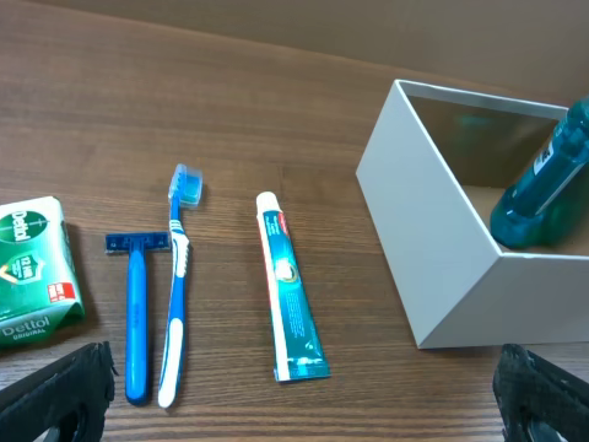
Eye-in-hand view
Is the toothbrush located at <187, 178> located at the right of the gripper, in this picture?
Nope.
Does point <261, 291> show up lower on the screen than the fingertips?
Nope.
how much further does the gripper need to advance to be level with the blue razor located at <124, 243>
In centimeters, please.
16.4 centimeters.
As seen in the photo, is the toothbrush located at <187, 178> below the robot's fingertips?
Nope.
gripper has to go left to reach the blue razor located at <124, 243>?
Yep.
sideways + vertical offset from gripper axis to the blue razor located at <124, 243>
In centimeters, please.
12.3 centimeters left / 5.9 centimeters down.
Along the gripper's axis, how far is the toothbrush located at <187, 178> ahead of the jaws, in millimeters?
234 millimeters.
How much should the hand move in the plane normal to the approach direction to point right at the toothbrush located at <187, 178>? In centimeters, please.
9.7 centimeters left / 3.8 centimeters down.
